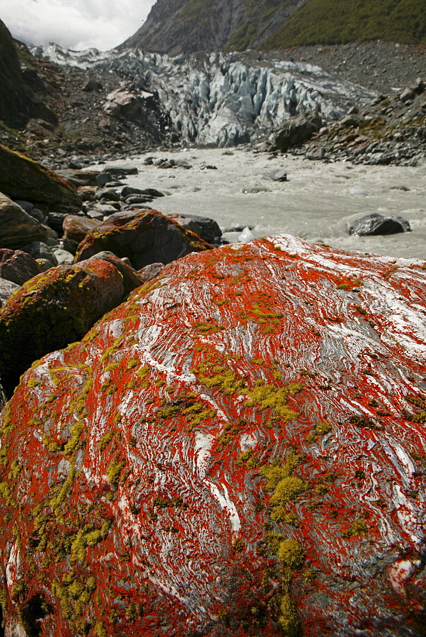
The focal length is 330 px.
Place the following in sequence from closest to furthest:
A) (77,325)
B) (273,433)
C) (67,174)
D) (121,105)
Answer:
1. (273,433)
2. (77,325)
3. (67,174)
4. (121,105)

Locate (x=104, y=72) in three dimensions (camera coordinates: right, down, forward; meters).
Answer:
(-21.45, -48.78, 64.88)

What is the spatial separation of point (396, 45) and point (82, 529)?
273 feet

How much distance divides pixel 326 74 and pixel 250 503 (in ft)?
222

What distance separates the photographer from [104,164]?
33469 millimetres

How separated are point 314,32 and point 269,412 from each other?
102235 mm

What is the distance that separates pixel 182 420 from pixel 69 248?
975 cm

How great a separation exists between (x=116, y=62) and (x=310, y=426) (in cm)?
8752

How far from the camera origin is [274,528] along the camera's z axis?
1.97m

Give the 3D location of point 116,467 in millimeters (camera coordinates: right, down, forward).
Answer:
(-726, 1119, 2457)

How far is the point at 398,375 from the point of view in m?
2.61

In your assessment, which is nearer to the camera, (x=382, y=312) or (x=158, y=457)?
(x=158, y=457)

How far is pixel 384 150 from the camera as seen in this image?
23.6 meters

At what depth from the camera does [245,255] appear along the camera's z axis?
467 centimetres

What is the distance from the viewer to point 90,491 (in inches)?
96.1

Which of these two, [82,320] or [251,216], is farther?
[251,216]

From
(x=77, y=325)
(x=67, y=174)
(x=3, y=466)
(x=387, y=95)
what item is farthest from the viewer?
(x=387, y=95)

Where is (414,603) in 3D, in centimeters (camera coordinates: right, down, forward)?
(100, 142, 163)

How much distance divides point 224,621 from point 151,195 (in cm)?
2007

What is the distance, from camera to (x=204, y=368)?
9.70 feet

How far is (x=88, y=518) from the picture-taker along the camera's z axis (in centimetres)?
233

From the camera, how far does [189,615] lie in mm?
1863

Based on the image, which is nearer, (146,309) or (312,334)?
(312,334)
